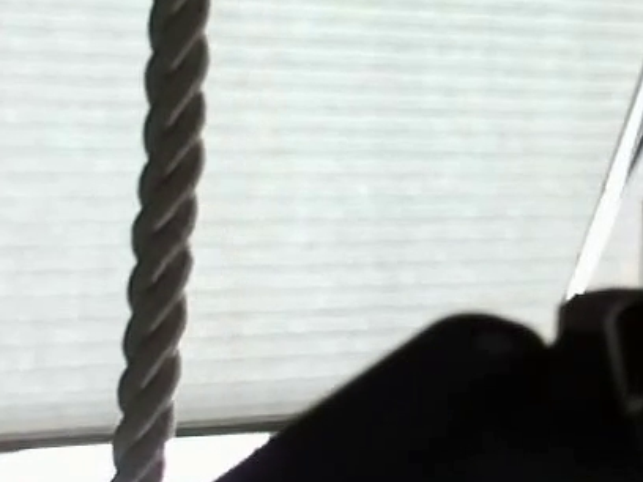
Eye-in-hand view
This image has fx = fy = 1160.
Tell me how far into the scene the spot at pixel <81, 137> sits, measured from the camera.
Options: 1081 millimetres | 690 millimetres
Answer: 1081 millimetres
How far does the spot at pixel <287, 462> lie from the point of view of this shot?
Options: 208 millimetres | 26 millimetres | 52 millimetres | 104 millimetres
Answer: 104 millimetres
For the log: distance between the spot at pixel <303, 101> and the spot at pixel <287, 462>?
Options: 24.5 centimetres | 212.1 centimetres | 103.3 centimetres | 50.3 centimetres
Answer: 103.3 centimetres
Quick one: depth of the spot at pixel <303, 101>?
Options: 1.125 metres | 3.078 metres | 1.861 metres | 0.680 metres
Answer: 1.125 metres
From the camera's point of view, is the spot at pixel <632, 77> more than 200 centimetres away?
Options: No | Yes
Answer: No
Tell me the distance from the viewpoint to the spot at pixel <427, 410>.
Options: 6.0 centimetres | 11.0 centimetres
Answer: 11.0 centimetres
